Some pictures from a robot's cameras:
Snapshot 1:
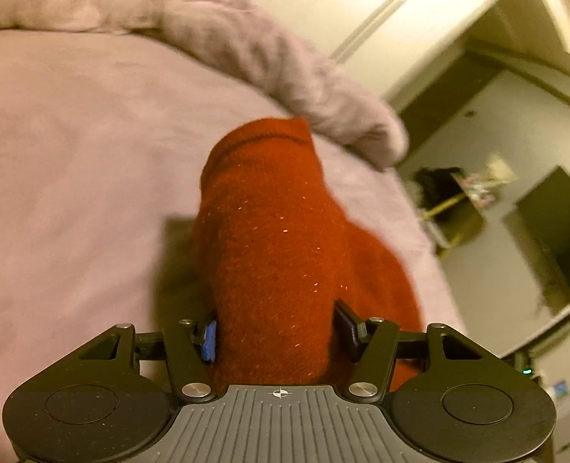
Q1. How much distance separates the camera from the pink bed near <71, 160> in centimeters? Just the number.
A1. 21.8

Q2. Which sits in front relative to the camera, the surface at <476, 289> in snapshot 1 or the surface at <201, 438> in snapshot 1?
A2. surface at <201, 438> in snapshot 1

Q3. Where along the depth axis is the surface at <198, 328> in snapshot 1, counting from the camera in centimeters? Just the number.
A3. 10.0

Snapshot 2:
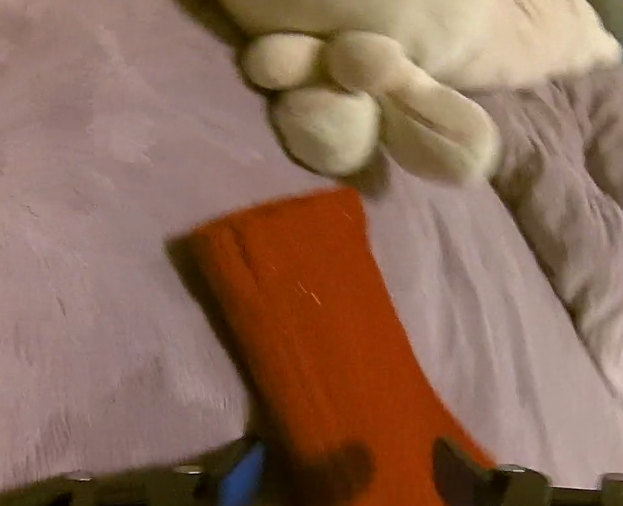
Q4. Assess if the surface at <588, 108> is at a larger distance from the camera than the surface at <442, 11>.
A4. yep

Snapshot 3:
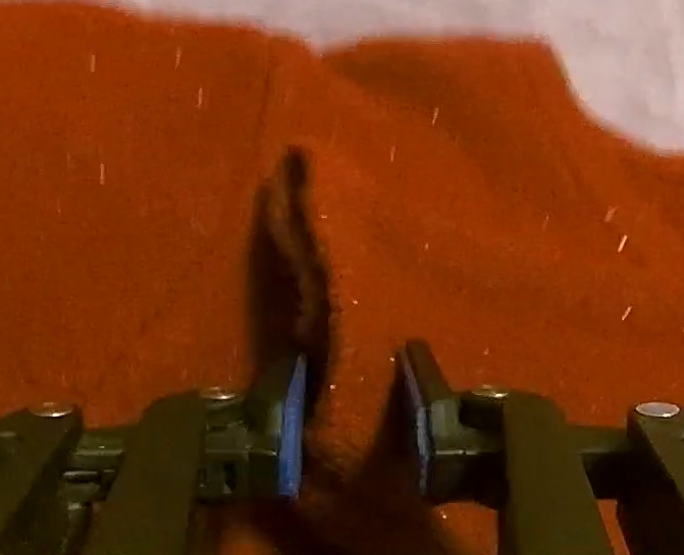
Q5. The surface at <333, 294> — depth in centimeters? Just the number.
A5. 15.4

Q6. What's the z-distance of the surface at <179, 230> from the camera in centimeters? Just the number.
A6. 18.8

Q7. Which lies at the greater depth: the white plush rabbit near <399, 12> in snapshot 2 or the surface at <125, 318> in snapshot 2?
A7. white plush rabbit near <399, 12> in snapshot 2

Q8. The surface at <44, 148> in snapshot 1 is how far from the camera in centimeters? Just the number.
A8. 20.0

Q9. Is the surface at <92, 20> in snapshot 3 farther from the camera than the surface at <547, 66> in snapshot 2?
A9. nope

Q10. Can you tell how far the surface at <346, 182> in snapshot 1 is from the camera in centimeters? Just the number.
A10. 62.4

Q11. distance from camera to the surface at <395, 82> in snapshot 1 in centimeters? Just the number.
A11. 173.0

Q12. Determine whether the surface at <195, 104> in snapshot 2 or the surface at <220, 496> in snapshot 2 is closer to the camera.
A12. surface at <220, 496> in snapshot 2

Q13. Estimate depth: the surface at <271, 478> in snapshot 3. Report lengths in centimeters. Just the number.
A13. 10.6

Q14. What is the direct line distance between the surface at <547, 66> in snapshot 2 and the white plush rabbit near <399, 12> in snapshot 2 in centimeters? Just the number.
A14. 37.0

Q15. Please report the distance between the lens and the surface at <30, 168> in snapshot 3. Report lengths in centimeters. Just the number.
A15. 18.0

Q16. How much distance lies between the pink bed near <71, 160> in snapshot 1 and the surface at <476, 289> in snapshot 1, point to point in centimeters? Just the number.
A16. 220.4

